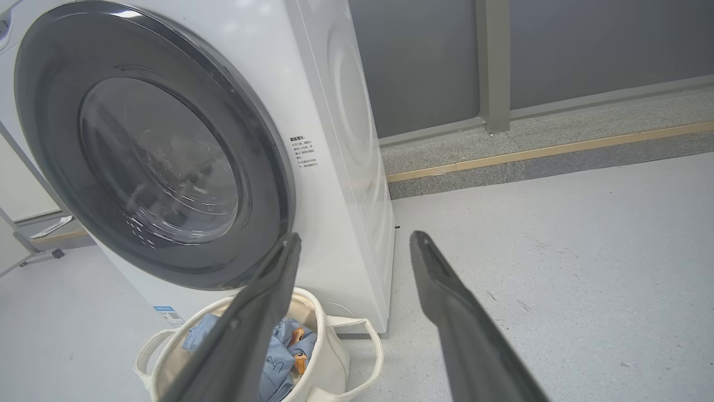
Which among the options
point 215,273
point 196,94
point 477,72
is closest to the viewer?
point 196,94

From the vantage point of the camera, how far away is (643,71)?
3.837 feet

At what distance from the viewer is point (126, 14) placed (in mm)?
326

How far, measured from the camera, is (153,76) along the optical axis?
383 mm

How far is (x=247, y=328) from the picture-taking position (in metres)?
0.07

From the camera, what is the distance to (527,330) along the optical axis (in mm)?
608

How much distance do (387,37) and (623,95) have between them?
114.1 centimetres

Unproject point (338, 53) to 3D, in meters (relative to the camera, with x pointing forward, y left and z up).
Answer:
(0.511, 0.034, 0.316)

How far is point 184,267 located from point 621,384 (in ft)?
2.87

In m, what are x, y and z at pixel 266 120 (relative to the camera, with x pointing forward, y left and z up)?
(0.384, 0.127, 0.143)

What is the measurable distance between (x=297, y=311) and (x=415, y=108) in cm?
117.6

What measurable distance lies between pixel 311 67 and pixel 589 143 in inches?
45.33

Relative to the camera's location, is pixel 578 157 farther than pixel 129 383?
Yes

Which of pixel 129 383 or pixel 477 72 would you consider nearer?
pixel 129 383

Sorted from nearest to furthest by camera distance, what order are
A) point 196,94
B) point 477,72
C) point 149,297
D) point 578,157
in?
point 196,94 → point 149,297 → point 578,157 → point 477,72

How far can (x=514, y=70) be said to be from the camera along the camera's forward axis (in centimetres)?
126.8

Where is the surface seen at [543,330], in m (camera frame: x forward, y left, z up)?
(0.597, -0.416, -0.242)

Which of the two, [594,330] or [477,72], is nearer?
[594,330]

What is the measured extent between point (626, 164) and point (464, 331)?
1.43 metres

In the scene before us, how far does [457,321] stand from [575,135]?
1.36m

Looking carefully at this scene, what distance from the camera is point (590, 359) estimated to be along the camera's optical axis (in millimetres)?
520

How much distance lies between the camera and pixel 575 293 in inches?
25.69

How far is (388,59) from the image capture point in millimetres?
1260
